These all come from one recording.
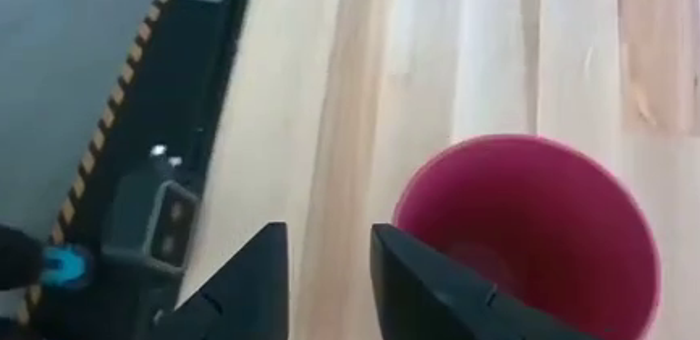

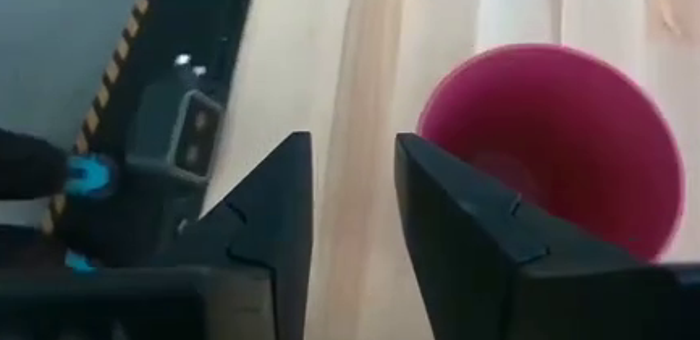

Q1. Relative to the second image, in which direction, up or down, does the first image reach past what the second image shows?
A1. up

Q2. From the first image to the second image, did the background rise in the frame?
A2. yes

